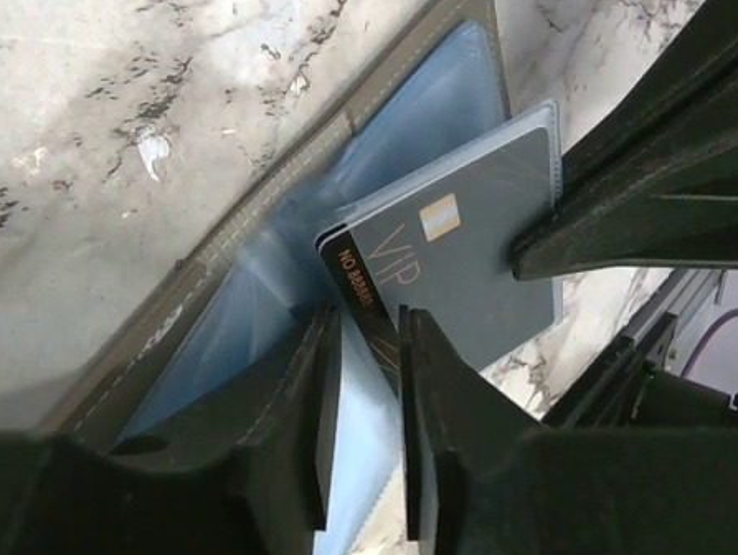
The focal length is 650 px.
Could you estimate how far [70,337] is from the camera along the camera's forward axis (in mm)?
107

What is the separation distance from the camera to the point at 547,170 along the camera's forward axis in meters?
0.142

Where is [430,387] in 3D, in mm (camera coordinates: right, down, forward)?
(9, 17, 100)

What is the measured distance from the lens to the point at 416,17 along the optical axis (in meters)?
0.152

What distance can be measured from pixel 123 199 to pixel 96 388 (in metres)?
0.033

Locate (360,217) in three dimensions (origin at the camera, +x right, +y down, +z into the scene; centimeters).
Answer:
(-0.2, -1.2, 13.2)

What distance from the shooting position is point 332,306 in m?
0.151

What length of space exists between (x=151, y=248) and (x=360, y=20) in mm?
66

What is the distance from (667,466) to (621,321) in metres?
0.397

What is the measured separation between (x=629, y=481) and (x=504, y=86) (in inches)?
6.86

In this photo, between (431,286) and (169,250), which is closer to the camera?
(169,250)

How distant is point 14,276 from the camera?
97 mm

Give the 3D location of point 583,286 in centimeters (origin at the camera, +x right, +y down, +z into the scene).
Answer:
(10.7, 0.4, 31.8)

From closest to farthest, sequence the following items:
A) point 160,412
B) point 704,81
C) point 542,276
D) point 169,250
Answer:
point 160,412 < point 169,250 < point 704,81 < point 542,276

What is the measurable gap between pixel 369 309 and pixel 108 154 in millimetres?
71

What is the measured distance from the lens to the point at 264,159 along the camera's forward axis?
0.128 m

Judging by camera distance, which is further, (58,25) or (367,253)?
(367,253)

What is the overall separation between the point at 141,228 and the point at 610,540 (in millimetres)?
94

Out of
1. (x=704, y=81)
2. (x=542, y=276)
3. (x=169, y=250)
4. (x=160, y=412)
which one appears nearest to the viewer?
(x=160, y=412)

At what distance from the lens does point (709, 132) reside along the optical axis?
13.5cm

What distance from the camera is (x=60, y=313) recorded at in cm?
10.5

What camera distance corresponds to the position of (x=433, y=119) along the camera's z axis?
16.2 centimetres

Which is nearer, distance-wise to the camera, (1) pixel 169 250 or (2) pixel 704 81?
(1) pixel 169 250
